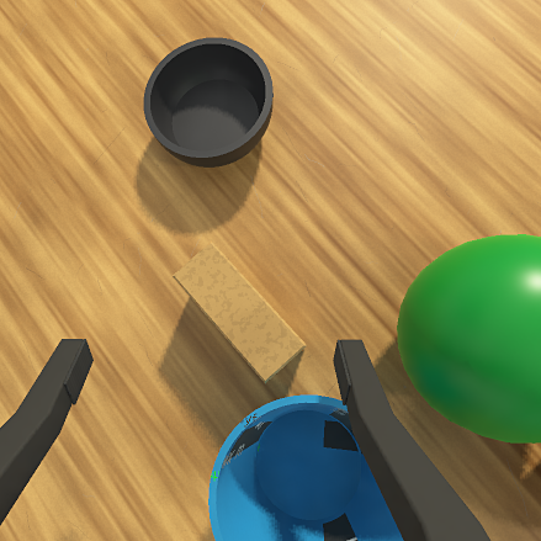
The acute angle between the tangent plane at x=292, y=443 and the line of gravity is 90°.
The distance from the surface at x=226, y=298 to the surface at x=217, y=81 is 113 mm.
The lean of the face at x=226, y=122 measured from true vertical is 90°.
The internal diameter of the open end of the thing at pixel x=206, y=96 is 51 mm.
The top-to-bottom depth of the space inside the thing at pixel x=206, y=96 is 17 mm.
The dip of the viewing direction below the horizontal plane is 77°.
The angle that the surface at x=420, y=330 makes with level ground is 65°.
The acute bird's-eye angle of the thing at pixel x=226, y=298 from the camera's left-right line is 48°.
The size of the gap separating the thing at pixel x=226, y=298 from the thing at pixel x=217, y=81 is 39 mm.
